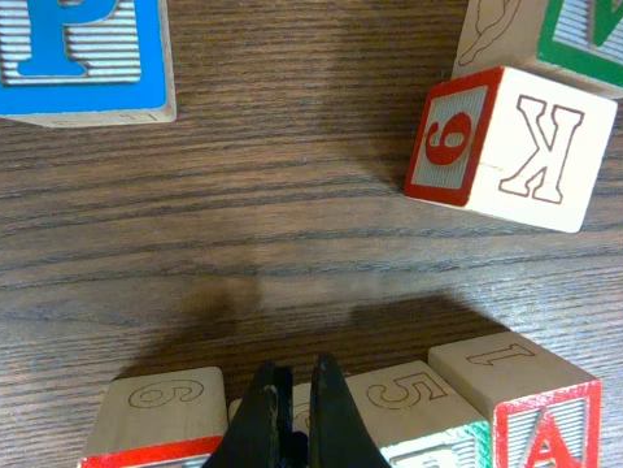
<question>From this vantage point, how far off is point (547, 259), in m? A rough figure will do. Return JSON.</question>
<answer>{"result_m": 0.14}</answer>
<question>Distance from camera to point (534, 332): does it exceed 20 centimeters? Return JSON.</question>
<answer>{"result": false}</answer>
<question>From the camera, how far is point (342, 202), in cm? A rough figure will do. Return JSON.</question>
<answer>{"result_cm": 12}</answer>
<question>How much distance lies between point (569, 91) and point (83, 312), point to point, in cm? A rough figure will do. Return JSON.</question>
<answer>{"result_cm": 12}</answer>
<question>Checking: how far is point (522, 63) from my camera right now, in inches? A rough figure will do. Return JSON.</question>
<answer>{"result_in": 4}</answer>
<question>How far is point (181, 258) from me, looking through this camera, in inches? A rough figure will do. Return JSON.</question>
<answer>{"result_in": 4}</answer>
